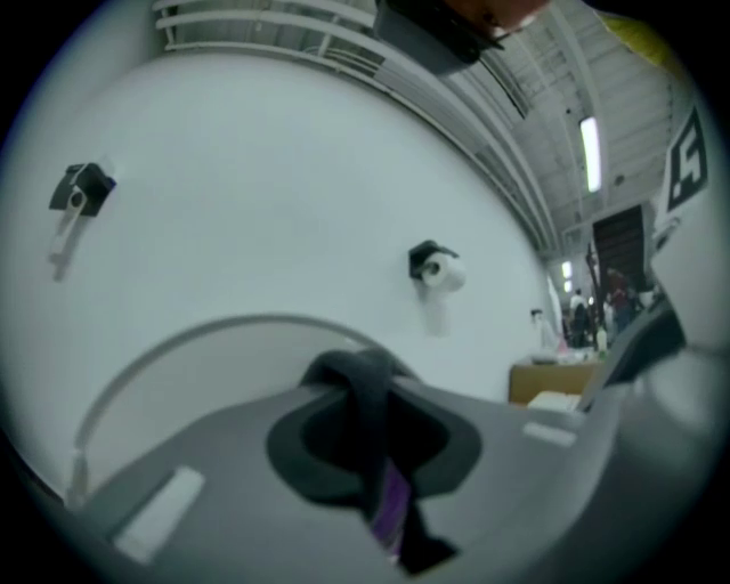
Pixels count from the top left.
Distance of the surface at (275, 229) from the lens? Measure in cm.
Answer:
Looks like 35.5 centimetres.
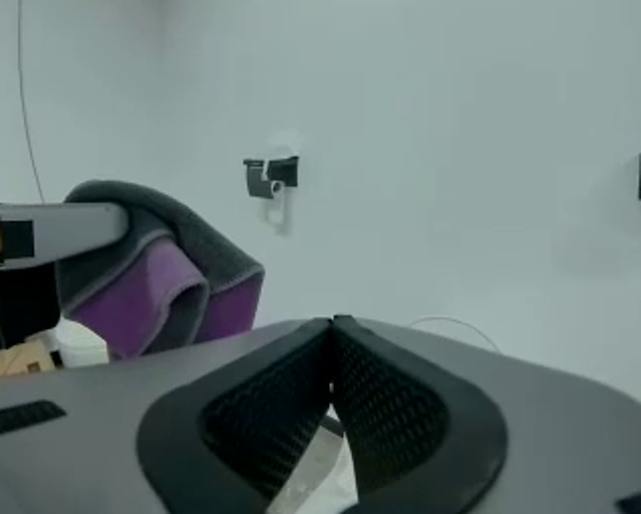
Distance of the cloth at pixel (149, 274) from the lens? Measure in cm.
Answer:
Looks like 17.3 centimetres.
